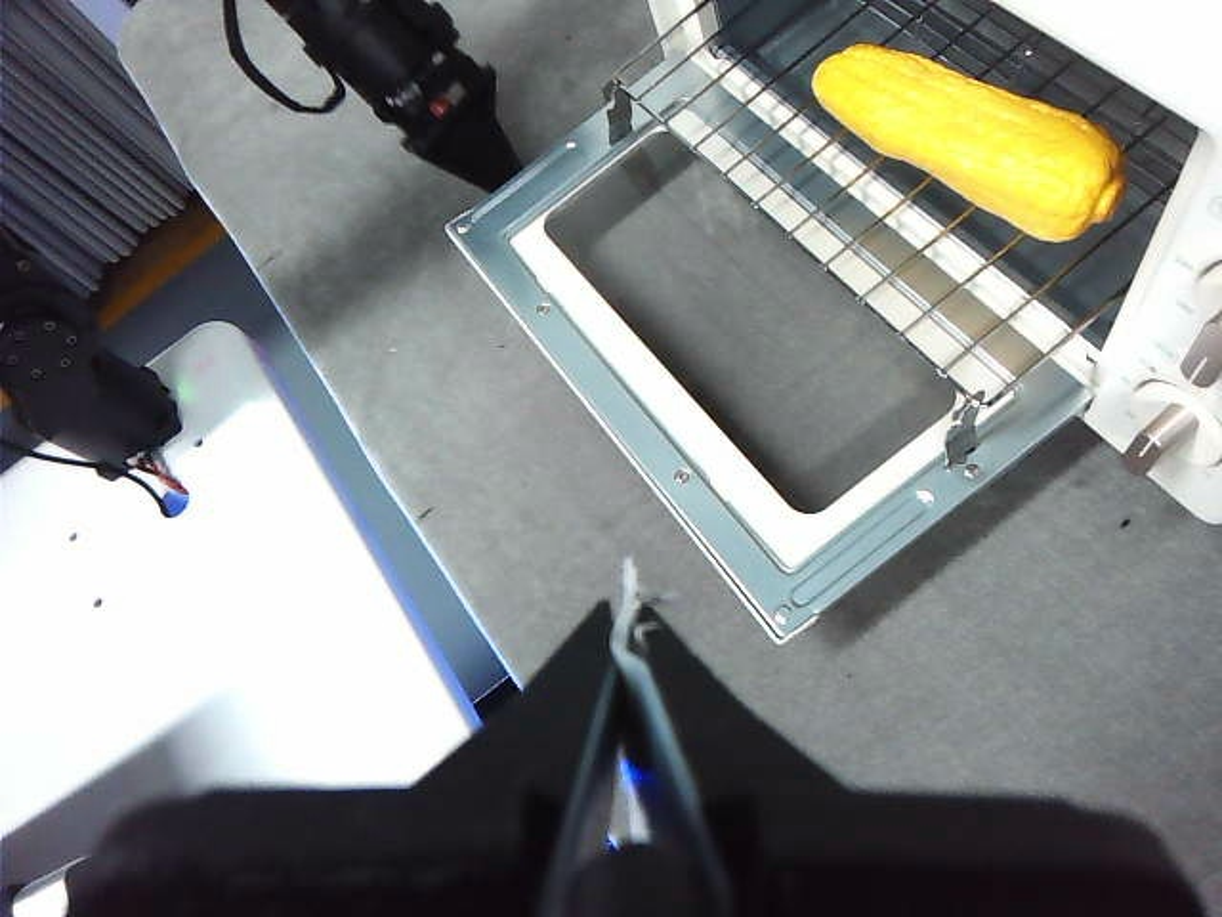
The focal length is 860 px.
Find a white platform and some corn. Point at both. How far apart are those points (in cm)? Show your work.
White platform: pixel (193, 575), depth ~ 47.8 cm
Corn: pixel (965, 138), depth ~ 32.2 cm
Difference across the image ~ 40.9 cm
Depth difference = 47.8 - 32.2 = 15.6 cm
Distance = sqrt(difference across the image**2 + depth difference**2) = sqrt(40.9**2 + 15.6**2) = 43.8 cm
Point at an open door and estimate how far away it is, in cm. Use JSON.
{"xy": [632, 362], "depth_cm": 41.5}
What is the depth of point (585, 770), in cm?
8.7
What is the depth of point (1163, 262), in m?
0.257
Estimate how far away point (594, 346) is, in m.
0.423
